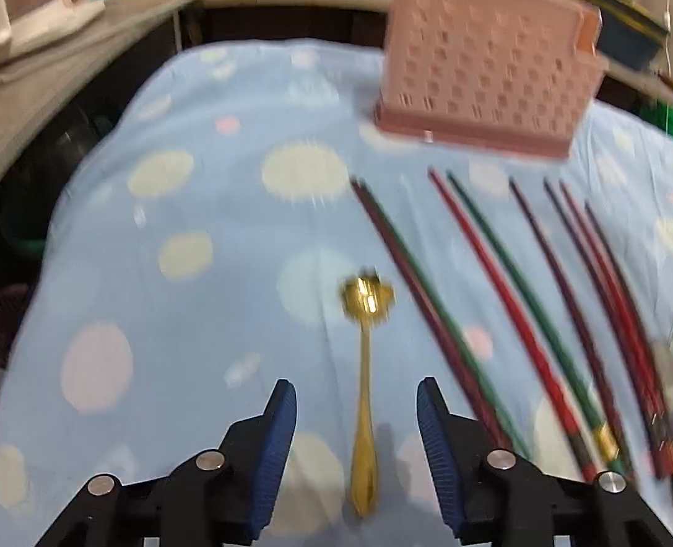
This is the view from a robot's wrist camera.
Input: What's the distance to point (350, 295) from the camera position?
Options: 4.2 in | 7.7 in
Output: 7.7 in
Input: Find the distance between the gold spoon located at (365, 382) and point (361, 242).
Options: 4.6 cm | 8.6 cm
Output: 8.6 cm
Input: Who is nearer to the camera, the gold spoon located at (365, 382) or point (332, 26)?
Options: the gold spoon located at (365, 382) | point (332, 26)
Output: the gold spoon located at (365, 382)
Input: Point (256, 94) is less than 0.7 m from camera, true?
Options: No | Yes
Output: Yes
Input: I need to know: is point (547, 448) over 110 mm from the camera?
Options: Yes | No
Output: Yes
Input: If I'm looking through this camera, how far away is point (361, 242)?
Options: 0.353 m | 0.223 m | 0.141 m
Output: 0.223 m
